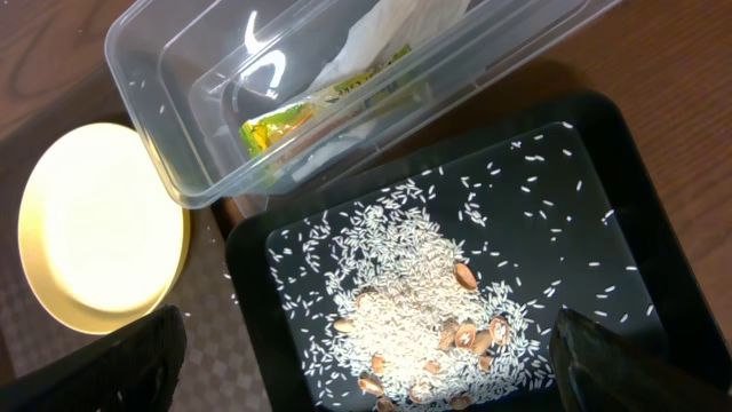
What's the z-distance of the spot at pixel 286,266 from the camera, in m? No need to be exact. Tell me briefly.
The estimated depth of the spot at pixel 286,266 from the camera is 0.30 m.

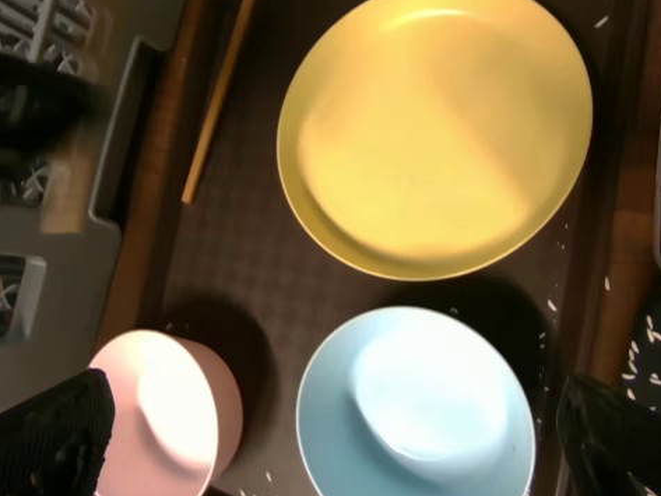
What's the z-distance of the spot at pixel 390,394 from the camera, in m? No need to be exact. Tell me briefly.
The estimated depth of the spot at pixel 390,394 from the camera is 0.27 m.

